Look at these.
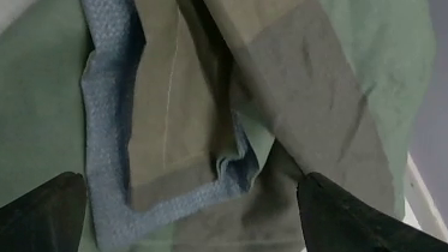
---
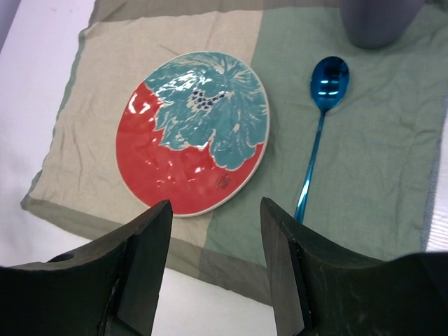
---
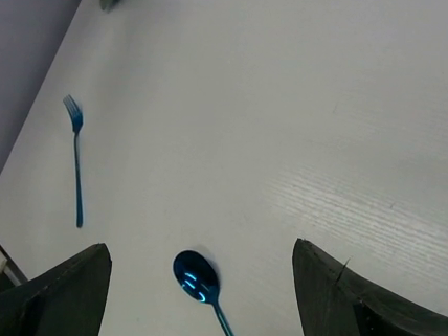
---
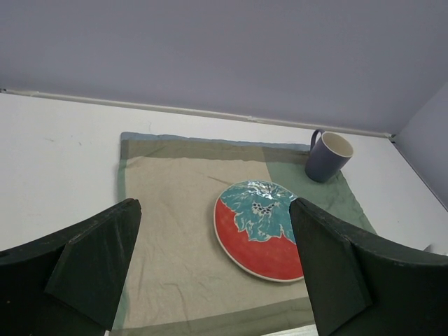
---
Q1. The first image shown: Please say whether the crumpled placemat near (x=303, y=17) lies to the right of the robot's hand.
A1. Yep.

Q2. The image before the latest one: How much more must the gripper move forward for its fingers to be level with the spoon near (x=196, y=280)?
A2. 10.3 centimeters.

